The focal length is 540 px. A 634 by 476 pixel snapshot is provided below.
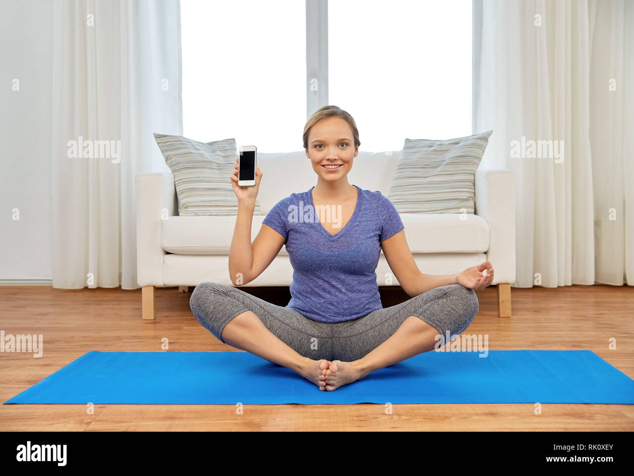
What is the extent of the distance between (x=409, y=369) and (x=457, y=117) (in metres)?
2.46

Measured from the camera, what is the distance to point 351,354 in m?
1.52

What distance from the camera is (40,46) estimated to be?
352 cm

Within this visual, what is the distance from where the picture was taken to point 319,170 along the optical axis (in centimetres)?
153

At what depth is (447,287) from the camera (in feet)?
4.72

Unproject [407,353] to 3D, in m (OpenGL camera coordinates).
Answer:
(0.24, -0.31, -1.43)

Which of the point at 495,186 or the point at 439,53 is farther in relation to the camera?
the point at 439,53

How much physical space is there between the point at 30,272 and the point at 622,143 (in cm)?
394

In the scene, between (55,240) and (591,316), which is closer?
(591,316)

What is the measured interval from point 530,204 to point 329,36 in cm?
173

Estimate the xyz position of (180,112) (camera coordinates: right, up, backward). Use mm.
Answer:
(-910, 838, -3582)

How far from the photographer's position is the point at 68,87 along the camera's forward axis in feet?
11.0

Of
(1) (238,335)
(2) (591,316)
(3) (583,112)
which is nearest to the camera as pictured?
(1) (238,335)

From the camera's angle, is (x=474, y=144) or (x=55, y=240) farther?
(x=55, y=240)

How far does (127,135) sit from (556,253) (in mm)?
2753

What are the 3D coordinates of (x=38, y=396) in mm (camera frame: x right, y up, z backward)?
(-720, -407, -1383)

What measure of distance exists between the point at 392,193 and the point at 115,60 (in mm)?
1948

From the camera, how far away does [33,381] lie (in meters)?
1.54

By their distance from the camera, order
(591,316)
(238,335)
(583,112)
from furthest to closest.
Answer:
1. (583,112)
2. (591,316)
3. (238,335)

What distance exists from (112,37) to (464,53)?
2292 millimetres

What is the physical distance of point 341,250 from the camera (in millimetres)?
1498

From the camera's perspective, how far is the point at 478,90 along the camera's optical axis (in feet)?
11.7

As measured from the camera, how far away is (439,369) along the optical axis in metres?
1.59
